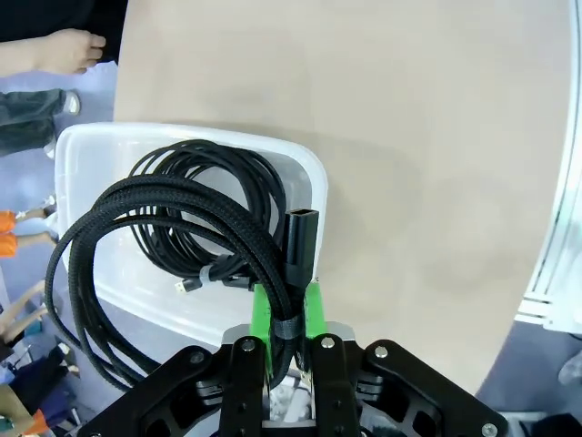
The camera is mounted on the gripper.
If you measured from the camera, would point (23, 286) or point (263, 60) be closer?
Point (263, 60)
closer one? point (69, 190) / point (562, 262)
Point (69, 190)
How distant is point (123, 241) from point (195, 88) in cm?
25.1 centimetres
How far from the camera would you say point (418, 326) is in cm?
38.2 centimetres
From this vantage point, how far off is point (123, 241) in cm?
45.6 centimetres
